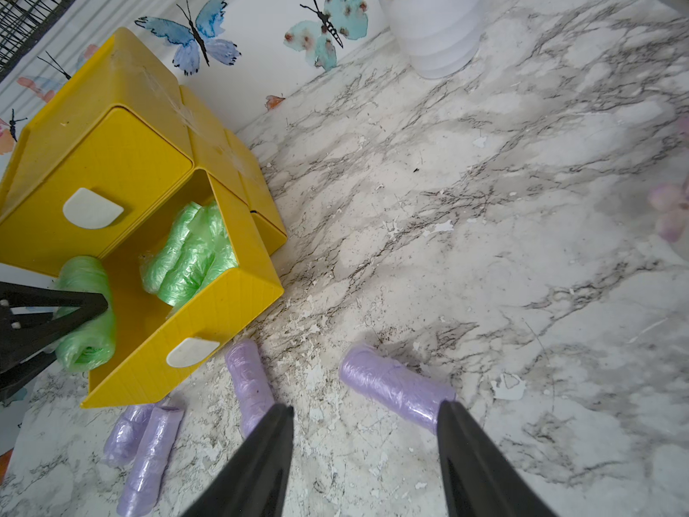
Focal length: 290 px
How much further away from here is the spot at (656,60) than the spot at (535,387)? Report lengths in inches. 1.8 inches
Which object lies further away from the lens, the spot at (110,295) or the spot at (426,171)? the spot at (426,171)
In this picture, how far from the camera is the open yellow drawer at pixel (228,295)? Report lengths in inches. 9.8 inches
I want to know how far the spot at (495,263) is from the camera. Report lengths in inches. 10.7 inches
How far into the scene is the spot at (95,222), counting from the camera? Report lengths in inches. 11.1 inches
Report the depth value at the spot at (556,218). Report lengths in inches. 10.3 inches
